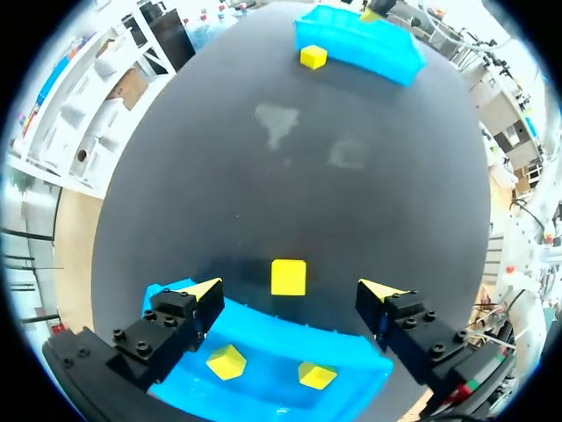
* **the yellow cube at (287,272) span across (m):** 0.030
